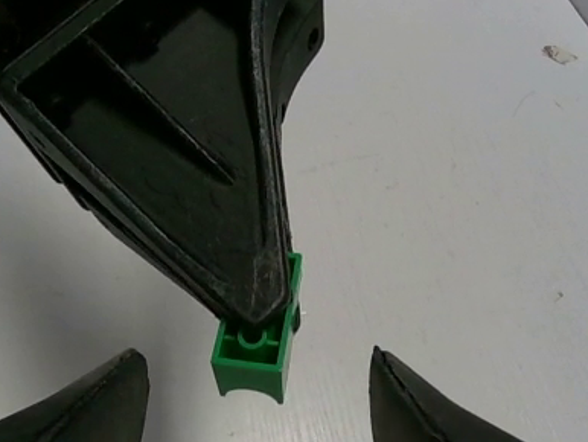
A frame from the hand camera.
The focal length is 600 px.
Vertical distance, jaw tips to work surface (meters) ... 0.192
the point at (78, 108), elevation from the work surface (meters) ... 0.223
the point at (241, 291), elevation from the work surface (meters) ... 0.216
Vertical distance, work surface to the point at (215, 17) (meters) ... 0.233
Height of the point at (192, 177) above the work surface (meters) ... 0.221
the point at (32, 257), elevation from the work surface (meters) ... 0.000
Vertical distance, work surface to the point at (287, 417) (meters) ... 0.000
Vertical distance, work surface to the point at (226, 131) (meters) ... 0.225
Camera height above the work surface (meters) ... 0.329
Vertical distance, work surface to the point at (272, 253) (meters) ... 0.219
